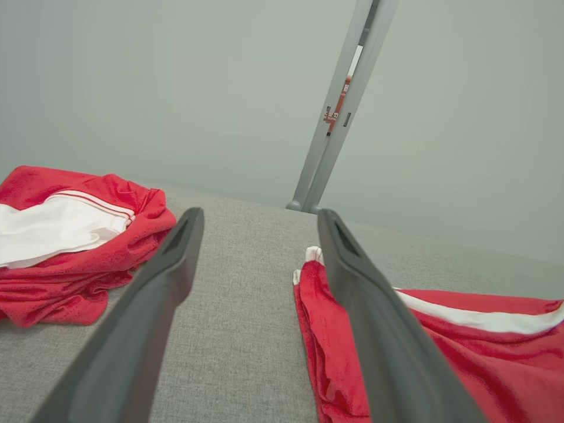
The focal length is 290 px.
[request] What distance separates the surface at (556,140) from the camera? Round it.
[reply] 31 in
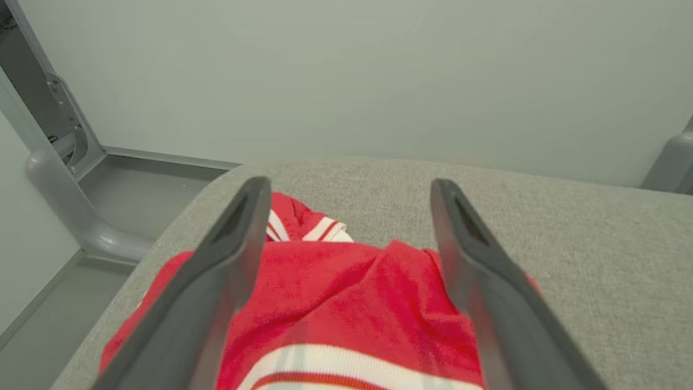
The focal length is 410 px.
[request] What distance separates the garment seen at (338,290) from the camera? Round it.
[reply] 6 in
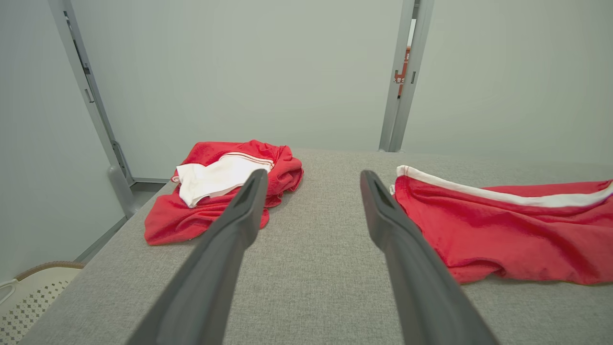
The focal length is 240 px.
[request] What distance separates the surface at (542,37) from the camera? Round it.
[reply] 25 in
